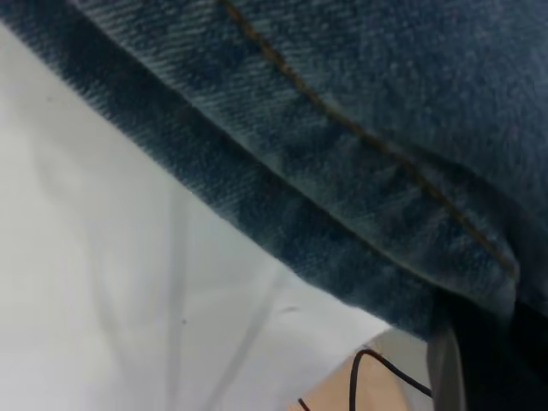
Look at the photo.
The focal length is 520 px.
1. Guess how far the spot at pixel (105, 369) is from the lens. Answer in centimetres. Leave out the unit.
19.3
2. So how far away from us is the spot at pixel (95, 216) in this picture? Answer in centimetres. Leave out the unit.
15.6
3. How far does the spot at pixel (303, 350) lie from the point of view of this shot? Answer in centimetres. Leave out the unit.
21.1
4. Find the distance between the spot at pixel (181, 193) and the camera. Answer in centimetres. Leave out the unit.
15.5
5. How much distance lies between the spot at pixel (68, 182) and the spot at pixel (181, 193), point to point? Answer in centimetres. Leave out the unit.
3.1
